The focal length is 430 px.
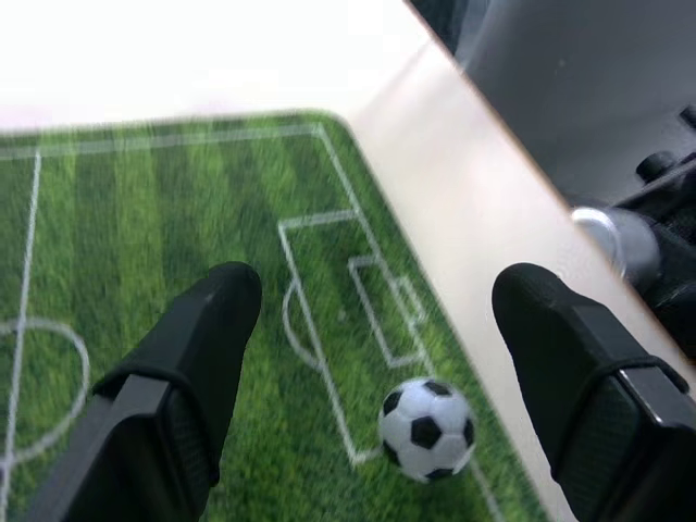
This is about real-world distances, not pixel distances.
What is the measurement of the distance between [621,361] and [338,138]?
143 mm

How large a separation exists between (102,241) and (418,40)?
201 mm

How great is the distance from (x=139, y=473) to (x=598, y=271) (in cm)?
15.8

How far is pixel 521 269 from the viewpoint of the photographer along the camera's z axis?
10.0 cm

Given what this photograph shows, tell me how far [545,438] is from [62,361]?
0.12m

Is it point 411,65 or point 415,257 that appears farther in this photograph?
point 411,65

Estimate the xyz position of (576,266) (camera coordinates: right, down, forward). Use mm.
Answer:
(85, 2, 157)

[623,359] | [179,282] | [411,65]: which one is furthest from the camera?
[411,65]

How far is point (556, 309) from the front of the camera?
0.08 meters

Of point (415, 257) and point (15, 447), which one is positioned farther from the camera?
point (415, 257)

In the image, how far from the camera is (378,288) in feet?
0.46

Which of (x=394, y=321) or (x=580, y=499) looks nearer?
(x=580, y=499)

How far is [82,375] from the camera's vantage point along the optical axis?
0.12 m

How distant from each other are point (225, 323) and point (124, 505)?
3.7cm

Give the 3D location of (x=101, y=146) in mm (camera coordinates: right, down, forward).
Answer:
(-94, -45, 164)

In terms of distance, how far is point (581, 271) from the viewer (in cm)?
15.6

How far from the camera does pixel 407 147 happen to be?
187mm

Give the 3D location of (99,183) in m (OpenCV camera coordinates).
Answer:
(-0.089, -0.029, 0.153)

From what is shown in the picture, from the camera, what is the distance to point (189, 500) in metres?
0.07

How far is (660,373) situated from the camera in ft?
0.21

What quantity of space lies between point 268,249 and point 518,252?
0.09m

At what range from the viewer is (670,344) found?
14.6 cm

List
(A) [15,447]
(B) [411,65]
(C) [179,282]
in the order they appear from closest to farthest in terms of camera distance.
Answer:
1. (A) [15,447]
2. (C) [179,282]
3. (B) [411,65]
